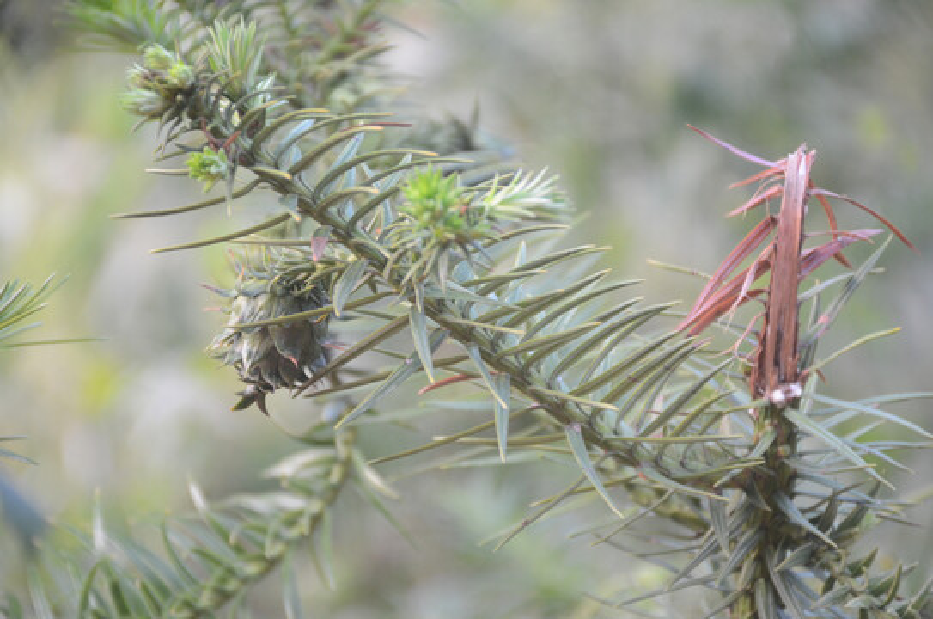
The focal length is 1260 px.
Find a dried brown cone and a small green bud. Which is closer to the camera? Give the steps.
Dried brown cone: pixel (272, 341), depth ≈ 28.8 cm
Small green bud: pixel (440, 208), depth ≈ 25.5 cm
Comparison: 25.5 < 28.8
Closer to the camera: small green bud
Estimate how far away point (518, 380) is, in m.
0.298
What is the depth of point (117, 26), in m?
0.374
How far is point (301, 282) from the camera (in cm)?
29.2
